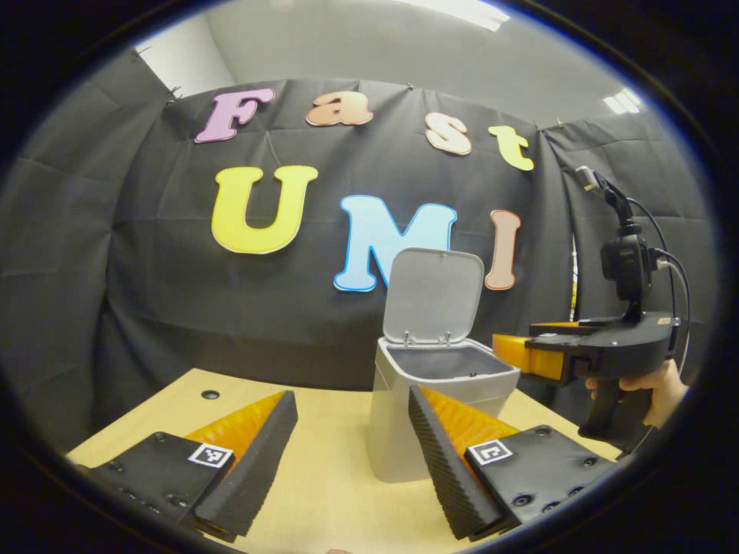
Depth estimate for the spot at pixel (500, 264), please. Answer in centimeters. approximately 83.5 centimeters
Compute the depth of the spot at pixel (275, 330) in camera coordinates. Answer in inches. approximately 28.5 inches
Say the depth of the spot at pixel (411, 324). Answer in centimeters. approximately 50.5 centimeters
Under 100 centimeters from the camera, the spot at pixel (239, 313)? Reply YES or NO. YES
